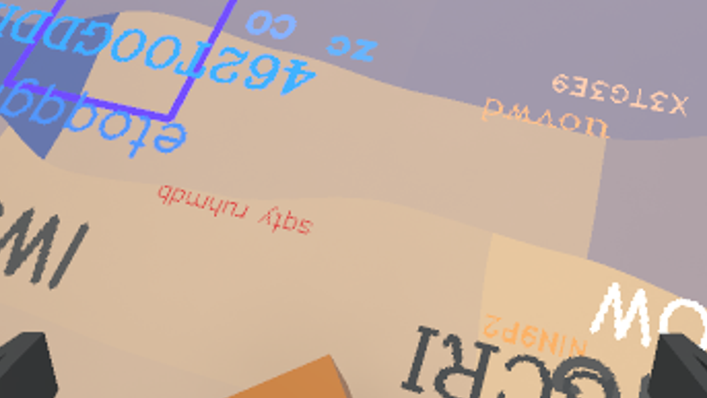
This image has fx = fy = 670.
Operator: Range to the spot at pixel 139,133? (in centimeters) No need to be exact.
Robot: 22
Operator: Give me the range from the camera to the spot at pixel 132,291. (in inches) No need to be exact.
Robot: 8
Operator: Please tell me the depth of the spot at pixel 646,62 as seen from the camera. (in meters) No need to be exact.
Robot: 0.21
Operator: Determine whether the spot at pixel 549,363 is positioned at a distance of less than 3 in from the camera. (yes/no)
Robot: No
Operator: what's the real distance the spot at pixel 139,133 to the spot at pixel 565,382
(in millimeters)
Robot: 151
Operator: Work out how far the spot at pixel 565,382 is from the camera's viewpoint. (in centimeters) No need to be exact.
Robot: 17
